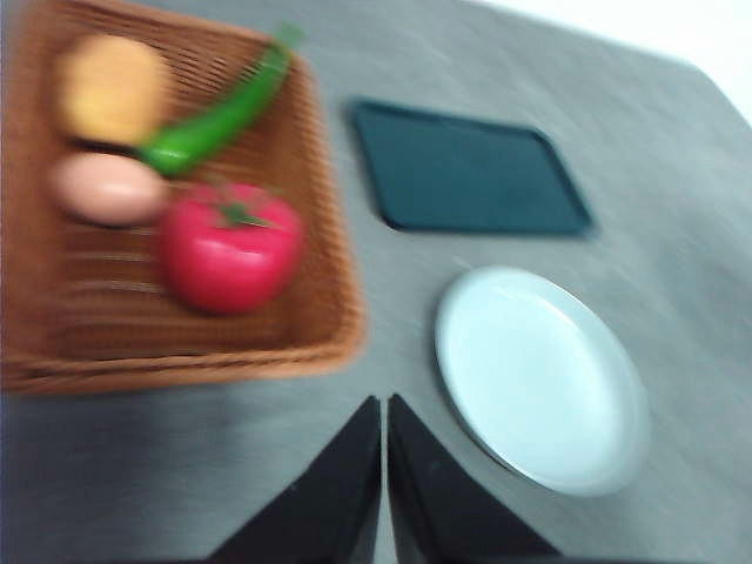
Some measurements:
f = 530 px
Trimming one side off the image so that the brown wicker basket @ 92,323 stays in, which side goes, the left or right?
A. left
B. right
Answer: B
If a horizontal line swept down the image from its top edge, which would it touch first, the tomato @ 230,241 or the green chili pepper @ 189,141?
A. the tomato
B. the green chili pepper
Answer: B
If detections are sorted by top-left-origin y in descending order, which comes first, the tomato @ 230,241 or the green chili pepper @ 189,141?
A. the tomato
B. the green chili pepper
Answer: A
